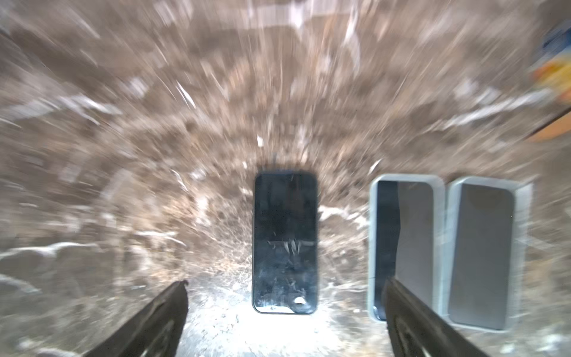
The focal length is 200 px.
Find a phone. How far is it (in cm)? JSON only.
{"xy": [284, 243], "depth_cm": 23.7}
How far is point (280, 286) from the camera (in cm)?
23.4
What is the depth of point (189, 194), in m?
0.244
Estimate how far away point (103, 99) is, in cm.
25.4
